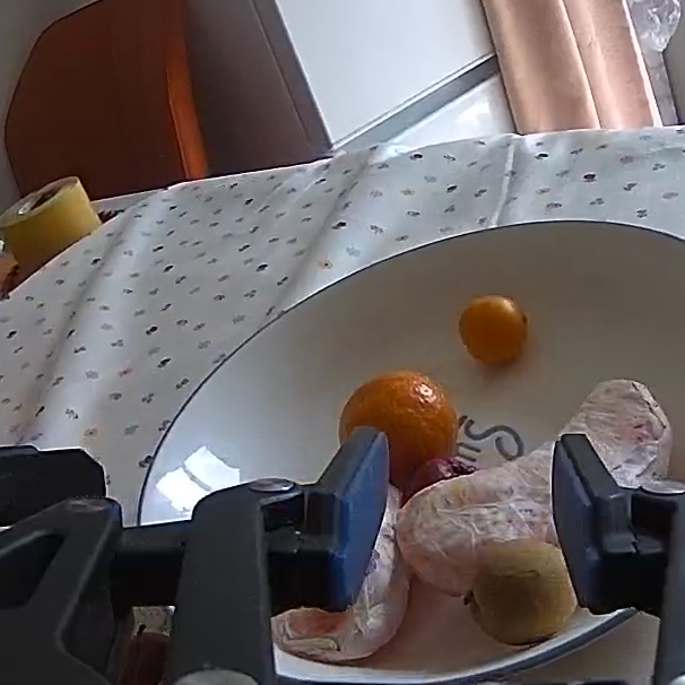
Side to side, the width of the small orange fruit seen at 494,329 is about 1 inch.
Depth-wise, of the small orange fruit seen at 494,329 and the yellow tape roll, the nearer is the small orange fruit.
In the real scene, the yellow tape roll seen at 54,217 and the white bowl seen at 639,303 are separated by 19 inches, point to point.
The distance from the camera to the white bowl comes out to 11 inches.
